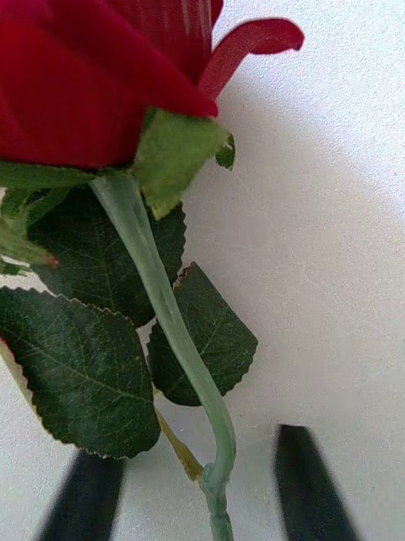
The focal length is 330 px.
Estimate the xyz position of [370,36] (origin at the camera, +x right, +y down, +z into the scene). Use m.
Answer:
(0.050, -0.069, 0.097)

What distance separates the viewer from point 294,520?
0.082m

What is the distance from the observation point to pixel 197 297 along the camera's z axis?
0.307ft

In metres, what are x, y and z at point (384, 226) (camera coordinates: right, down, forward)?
(0.058, -0.014, 0.104)

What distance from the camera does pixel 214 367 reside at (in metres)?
0.094

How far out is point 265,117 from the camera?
0.316 ft

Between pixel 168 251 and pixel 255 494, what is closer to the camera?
pixel 168 251

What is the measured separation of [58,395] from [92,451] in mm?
16

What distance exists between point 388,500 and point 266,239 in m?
0.102

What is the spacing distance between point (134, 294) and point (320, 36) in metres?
0.091

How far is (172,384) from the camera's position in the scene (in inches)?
3.60

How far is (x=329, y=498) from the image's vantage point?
7.8 cm

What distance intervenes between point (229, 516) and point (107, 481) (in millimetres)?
53

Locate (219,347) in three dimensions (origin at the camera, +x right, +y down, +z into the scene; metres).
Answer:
(0.005, 0.022, 0.095)

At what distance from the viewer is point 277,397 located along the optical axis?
0.348 feet

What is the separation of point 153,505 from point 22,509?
40mm

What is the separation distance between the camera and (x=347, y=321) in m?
0.106

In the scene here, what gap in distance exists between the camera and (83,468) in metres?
0.081

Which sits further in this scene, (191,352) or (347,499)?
(347,499)

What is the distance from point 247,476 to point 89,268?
3.33 inches
